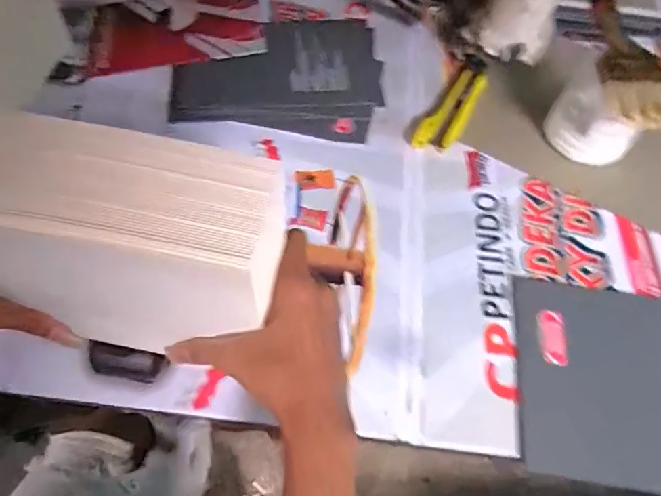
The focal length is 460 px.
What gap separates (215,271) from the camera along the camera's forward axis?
25.8 centimetres

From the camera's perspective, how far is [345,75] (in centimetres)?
53.6

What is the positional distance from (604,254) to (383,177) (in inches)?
9.02

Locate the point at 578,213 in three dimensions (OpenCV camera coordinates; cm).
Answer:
(25.4, -3.6, 47.5)

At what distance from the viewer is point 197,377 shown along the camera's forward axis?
0.373 m

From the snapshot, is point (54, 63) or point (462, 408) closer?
point (462, 408)

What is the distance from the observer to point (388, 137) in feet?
1.673

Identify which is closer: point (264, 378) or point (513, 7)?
point (264, 378)

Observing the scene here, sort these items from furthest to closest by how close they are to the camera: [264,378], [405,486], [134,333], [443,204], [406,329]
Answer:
1. [405,486]
2. [443,204]
3. [406,329]
4. [134,333]
5. [264,378]

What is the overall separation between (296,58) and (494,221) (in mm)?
292

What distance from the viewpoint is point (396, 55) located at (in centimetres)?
57.8

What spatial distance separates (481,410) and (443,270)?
130 millimetres

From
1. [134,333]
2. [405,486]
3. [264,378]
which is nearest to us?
[264,378]

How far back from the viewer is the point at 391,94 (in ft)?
1.773

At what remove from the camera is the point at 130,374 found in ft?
1.215

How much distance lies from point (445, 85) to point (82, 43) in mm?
435

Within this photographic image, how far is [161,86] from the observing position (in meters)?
0.553

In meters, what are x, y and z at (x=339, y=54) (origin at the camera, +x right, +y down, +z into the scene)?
(0.011, -0.233, 0.560)

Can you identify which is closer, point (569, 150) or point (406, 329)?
point (406, 329)

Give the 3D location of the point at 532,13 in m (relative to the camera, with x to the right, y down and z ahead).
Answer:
(0.214, -0.249, 0.493)

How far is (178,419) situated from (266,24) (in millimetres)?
501

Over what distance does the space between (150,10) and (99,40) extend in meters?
0.083

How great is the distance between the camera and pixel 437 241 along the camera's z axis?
45.8 cm
